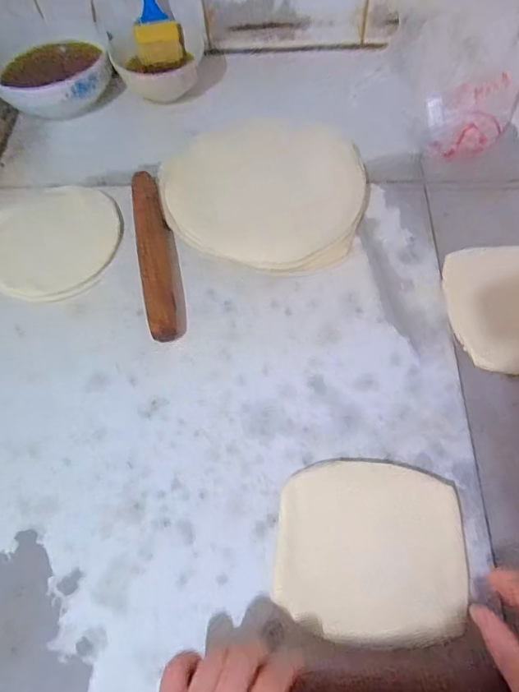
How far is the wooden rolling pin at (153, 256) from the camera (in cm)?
56.9
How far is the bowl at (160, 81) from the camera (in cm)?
71.8
